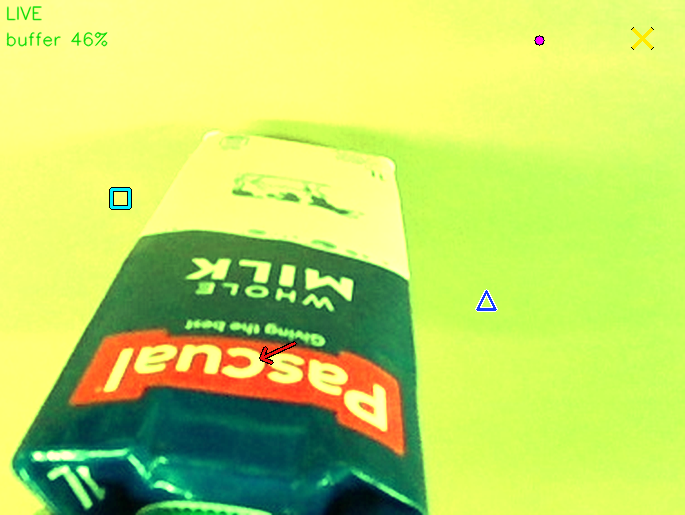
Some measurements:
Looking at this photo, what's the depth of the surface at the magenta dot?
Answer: Around 0.296 m
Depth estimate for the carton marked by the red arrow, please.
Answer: Around 0.124 m
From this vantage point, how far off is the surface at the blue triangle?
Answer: Around 0.339 m
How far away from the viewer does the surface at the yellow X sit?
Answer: Around 0.298 m
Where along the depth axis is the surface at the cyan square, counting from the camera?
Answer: Around 0.313 m
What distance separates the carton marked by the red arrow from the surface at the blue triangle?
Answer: Around 0.230 m
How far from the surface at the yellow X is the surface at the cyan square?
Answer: Around 0.235 m
